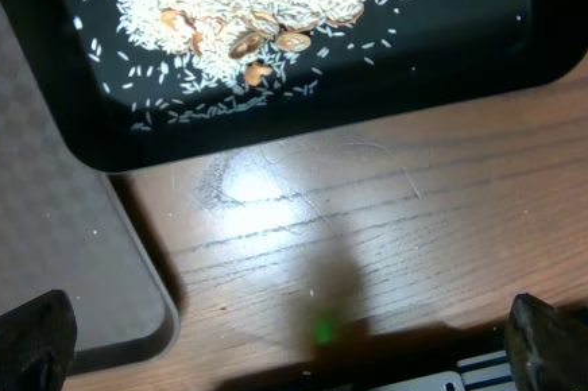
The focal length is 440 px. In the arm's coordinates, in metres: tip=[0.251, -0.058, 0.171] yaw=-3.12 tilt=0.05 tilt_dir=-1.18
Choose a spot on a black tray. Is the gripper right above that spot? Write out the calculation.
Black tray: pixel (494, 35)
Where the gripper would land: (291, 128)
Gap right in the image ~ 0.112 m
Gap up in the image ~ 0.047 m
Image right, in the arm's axes = (cos(yaw), sin(yaw)) = (cos(-3.12), sin(-3.12)) = (-1.000, -0.022)
Image up, in the arm's axes = (-sin(yaw), cos(yaw)) = (0.022, -1.000)
Move = gap right * image right + gap up * image up = 0.112 * (-1.000, -0.022) + 0.047 * (0.022, -1.000) = (-0.111, -0.049) m
Target = tip + move = (0.251, -0.058) + (-0.111, -0.049) = (0.140, -0.107) m
Length of the move = sqrt((-0.111)**2 + (-0.049)**2) = 0.121 m
Lined up (within 0.02 m)? 0.121 >= 0.02, so no
